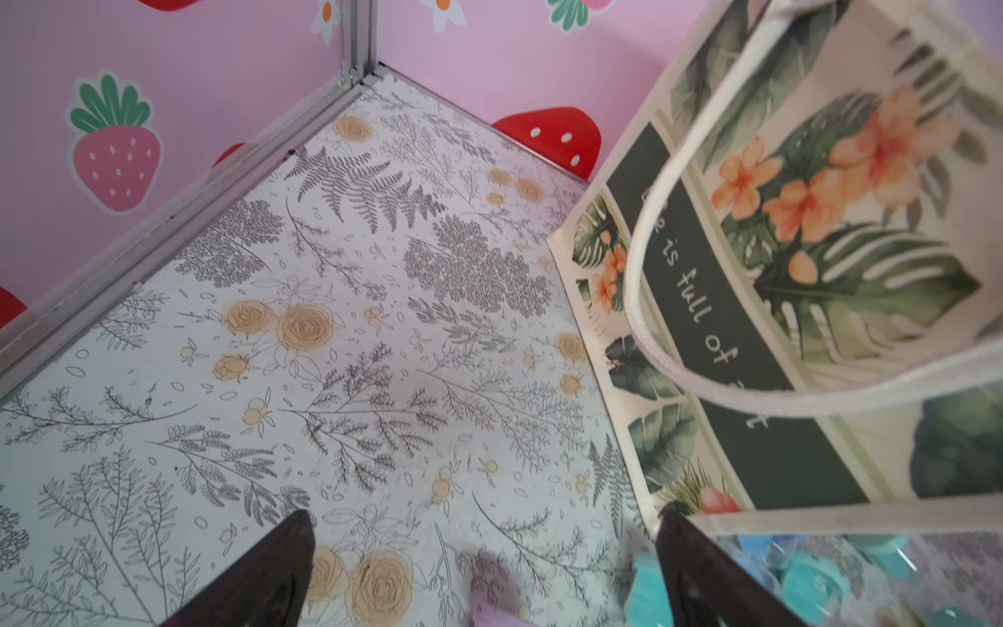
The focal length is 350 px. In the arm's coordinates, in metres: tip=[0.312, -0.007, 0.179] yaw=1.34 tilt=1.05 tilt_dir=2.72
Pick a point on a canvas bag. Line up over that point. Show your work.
Canvas bag: at (795, 294)
Going straight down, the gripper lands at: (410, 542)
Offset right in the image ≈ 0.178 m
Offset up in the image ≈ 0.107 m
Image right, in the arm's axes = (cos(yaw), sin(yaw)) = (cos(1.34), sin(1.34)) = (0.229, 0.973)
Image up, in the arm's axes = (-sin(yaw), cos(yaw)) = (-0.973, 0.229)
Move = offset right * image right + offset up * image up = 0.178 * (0.229, 0.973) + 0.107 * (-0.973, 0.229) = (-0.063, 0.198) m
New position = tip + move = (0.312, -0.007) + (-0.063, 0.198) = (0.249, 0.191) m
Length of the move = sqrt((-0.063)^2 + 0.198^2) = 0.208 m
Lined up already (within 0.02 m)? 0.208 >= 0.02, so no
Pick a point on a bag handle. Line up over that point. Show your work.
Bag handle: at (844, 399)
Going straight down, the gripper lands at: (410, 542)
Offset right in the image ≈ 0.171 m
Offset up in the image ≈ 0.049 m
Image right, in the arm's axes = (cos(yaw), sin(yaw)) = (cos(1.34), sin(1.34)) = (0.229, 0.973)
Image up, in the arm's axes = (-sin(yaw), cos(yaw)) = (-0.973, 0.229)
Move = offset right * image right + offset up * image up = 0.171 * (0.229, 0.973) + 0.049 * (-0.973, 0.229) = (-0.009, 0.178) m
New position = tip + move = (0.312, -0.007) + (-0.009, 0.178) = (0.303, 0.171) m
Length of the move = sqrt((-0.009)^2 + 0.178^2) = 0.178 m
Lined up already (within 0.02 m)? 0.178 >= 0.02, so no
